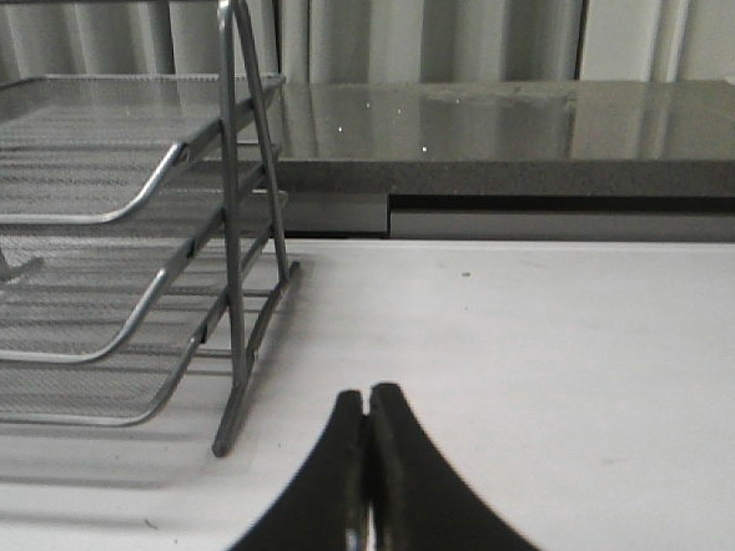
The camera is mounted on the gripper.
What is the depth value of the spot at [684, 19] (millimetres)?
Approximately 1073mm.

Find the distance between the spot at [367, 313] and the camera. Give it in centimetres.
I'd say 55.9cm.

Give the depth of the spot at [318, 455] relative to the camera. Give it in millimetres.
88mm, roughly.

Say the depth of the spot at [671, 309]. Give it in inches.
The camera is 21.9in from the spot at [671, 309].

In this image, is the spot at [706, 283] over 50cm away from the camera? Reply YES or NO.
YES

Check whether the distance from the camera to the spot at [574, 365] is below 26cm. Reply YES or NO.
NO

